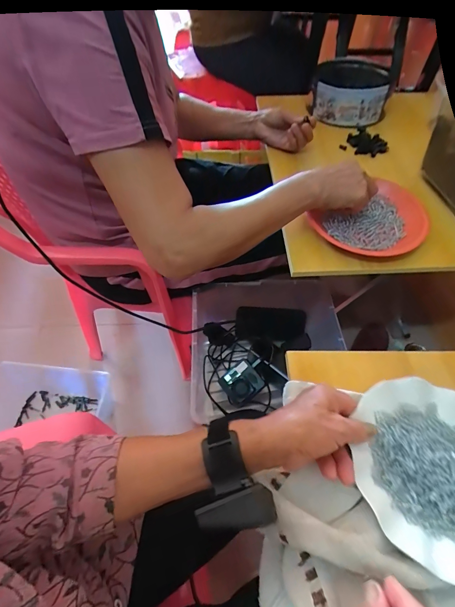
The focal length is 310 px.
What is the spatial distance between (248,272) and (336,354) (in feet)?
1.016

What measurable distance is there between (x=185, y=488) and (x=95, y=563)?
6.84 inches

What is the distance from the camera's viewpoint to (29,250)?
1.730 ft

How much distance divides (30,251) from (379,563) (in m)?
0.613

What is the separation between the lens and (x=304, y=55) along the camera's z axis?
1014 mm

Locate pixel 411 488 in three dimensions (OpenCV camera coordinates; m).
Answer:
(0.185, 0.186, 0.315)

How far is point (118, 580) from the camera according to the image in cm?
35.7

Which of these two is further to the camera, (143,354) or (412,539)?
(143,354)

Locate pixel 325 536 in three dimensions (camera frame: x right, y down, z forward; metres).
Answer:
(0.088, 0.208, 0.281)

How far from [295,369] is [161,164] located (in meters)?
0.317

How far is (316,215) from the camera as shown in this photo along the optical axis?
51.1cm

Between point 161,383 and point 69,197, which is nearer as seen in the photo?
point 69,197

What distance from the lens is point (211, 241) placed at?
0.397m

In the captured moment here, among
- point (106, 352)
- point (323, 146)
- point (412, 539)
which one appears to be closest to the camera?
point (412, 539)

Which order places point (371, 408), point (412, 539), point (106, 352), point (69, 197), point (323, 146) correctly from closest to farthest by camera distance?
1. point (412, 539)
2. point (371, 408)
3. point (69, 197)
4. point (323, 146)
5. point (106, 352)

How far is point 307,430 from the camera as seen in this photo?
28.6cm

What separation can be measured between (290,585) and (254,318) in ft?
1.686

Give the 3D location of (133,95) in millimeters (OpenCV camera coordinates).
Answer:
(-114, -252, 381)

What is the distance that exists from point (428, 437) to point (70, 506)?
0.362 m

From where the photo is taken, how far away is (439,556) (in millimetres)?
285

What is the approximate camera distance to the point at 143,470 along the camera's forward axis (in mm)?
291

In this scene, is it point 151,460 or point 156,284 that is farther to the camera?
point 156,284

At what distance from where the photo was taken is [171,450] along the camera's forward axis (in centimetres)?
30.1
